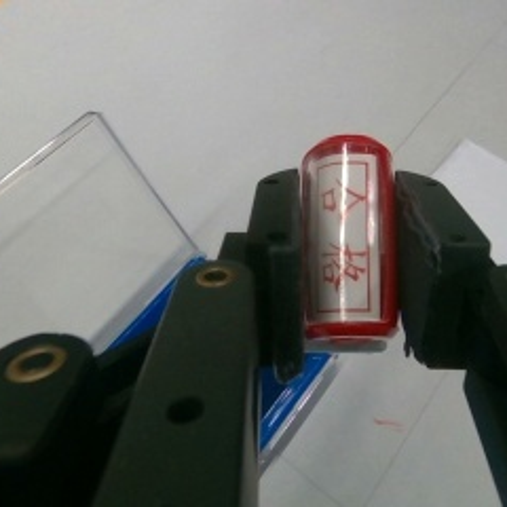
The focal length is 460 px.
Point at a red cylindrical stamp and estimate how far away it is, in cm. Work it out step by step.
Position in the image: (349, 239)
Edges: (345, 135), (352, 342)
Span in pixels = √((352 - 345)² + (342 - 135)²) = 207 px
True span ≈ 4.8 cm
Distance = focal length · true span / span in pixels = 460 · 4.8 / 207 = 10.7 cm
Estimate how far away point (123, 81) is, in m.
0.302
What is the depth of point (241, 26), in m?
0.329
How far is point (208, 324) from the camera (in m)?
0.068
